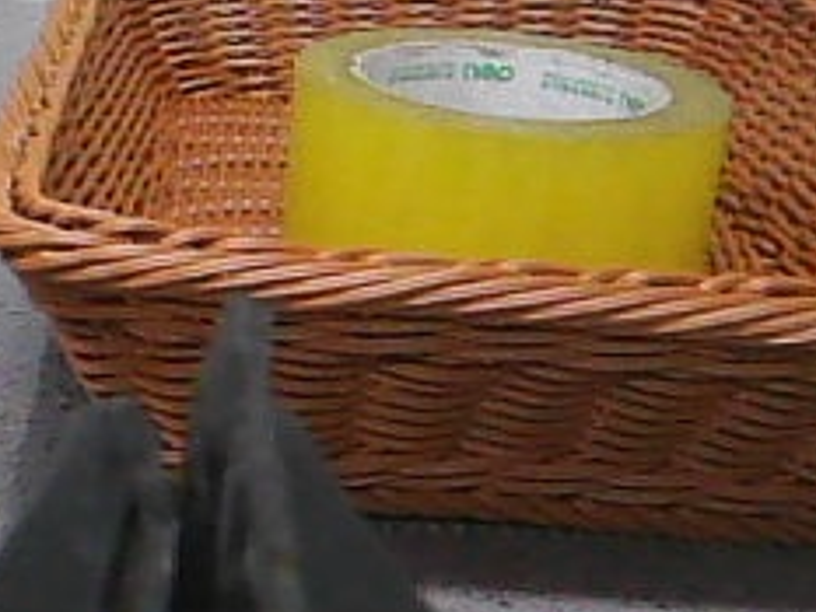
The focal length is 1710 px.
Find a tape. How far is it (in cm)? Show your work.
Location: (460, 145)
Edges: (293, 130), (719, 163)
Size in the image = sqrt((719 - 293)^2 + (163 - 130)^2) = 427 px
True size ≈ 10.3 cm
Distance from the camera = focal length * true size / size in the image = 1710 * 10.3 / 427 = 41.2 cm
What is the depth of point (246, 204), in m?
0.52
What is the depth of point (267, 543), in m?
0.10
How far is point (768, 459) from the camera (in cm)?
32.8
